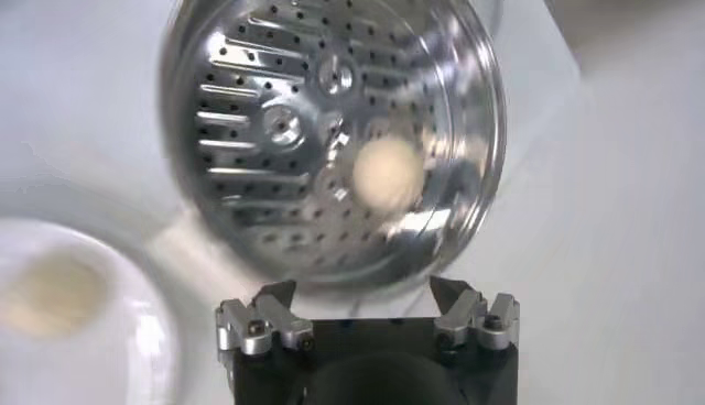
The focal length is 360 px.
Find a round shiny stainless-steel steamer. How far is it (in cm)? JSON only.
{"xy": [297, 79], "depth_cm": 33.0}
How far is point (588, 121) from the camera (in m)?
0.705
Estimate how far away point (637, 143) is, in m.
0.760
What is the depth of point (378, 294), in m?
0.315
